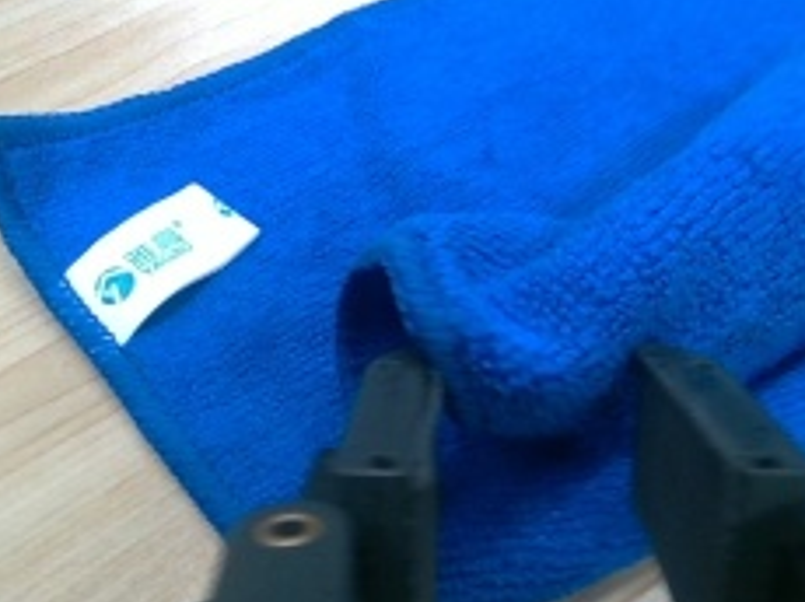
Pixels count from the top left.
the white label estimated length: 3 centimeters
the white label at (155, 260) ↔ the cloth at (768, 155) distance: 12 centimeters
